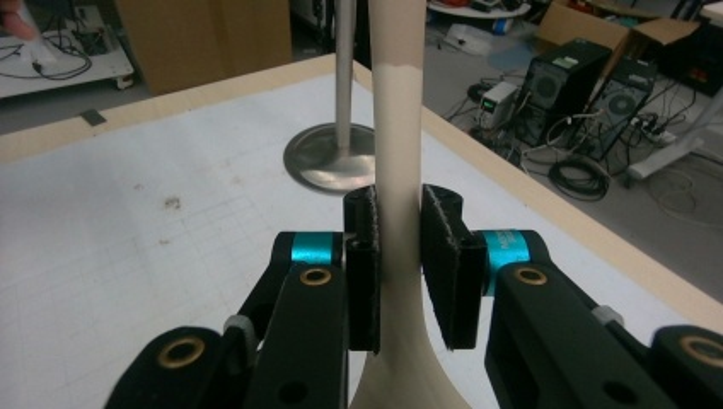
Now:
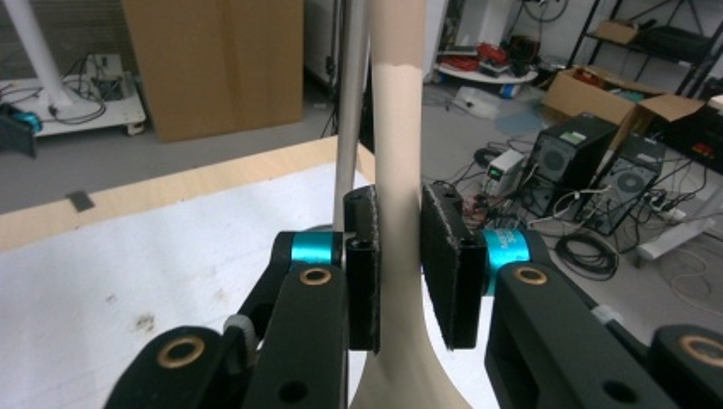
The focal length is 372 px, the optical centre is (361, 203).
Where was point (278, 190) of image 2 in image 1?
[280, 98]
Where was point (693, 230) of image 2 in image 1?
[681, 150]
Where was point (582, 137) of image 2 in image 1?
[574, 61]
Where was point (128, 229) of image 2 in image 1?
[143, 134]
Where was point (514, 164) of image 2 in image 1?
[507, 95]
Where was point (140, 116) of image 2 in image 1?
[128, 69]
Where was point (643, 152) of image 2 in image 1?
[635, 73]
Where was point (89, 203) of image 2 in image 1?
[101, 119]
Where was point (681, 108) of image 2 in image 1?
[676, 31]
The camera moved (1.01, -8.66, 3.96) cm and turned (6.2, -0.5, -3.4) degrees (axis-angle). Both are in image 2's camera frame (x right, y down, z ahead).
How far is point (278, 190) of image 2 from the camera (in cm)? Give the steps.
Same point in image 1: (280, 98)
Lens distortion: small
With the camera's turn undone = (280, 98) rotated by (-6.2, 0.5, 3.4) degrees = (290, 136)
Parallax in y = 136 - 190 = -54 px
Pixels from centre = 136 - 203 = -67 px
Depth = (focal length * move down - pixels from centre * move ahead) / parallax = (372 * (-8.66) - (-67) * 3.96) / (-54) = (-3221.52 - (-265.32)) / (-54) = -2956.2 / (-54) = 54.7 cm
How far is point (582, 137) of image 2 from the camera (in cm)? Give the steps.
Same point in image 1: (574, 61)
Lens distortion: small
With the camera's turn undone = (574, 61) rotated by (-6.2, 0.5, 3.4) degrees = (578, 117)
Parallax in y = 117 - 137 = -20 px
Pixels from centre = 117 - 203 = -86 px
Depth = (focal length * move down - pixels from centre * move ahead) / parallax = (372 * (-8.66) - (-86) * 3.96) / (-20) = (-3221.52 - (-340.56)) / (-20) = -2880.96 / (-20) = 144.0 cm
